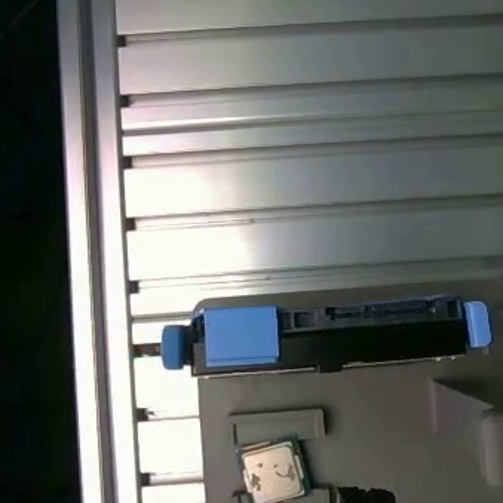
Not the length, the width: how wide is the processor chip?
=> 34 millimetres.
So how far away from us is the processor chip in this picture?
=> 342 millimetres.
